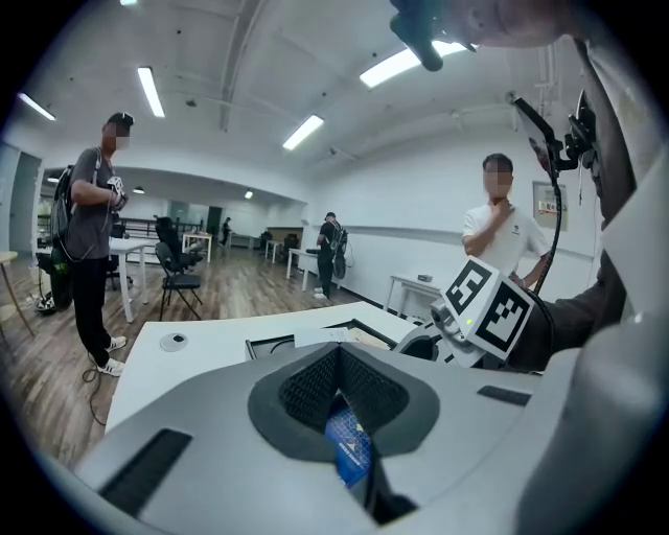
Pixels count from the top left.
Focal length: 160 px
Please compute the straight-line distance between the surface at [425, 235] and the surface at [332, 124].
Roughly 2.64 m.
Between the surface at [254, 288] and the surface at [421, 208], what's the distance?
approx 3.08 m
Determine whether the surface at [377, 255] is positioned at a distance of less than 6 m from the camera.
yes
